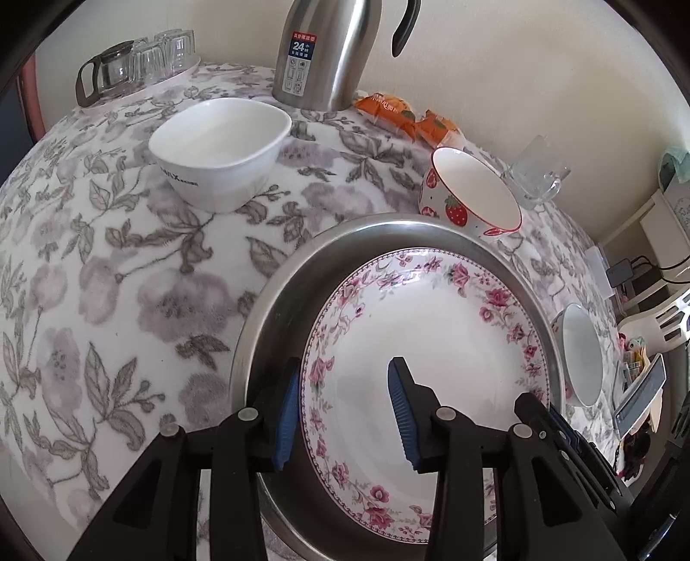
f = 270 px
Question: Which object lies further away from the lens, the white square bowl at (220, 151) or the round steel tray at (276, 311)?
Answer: The white square bowl.

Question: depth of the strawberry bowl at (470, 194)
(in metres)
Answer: ~0.266 m.

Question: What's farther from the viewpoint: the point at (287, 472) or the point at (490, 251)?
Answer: The point at (490, 251).

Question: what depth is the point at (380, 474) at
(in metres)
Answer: ~0.122 m.

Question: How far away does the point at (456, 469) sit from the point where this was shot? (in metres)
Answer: ~0.053 m.

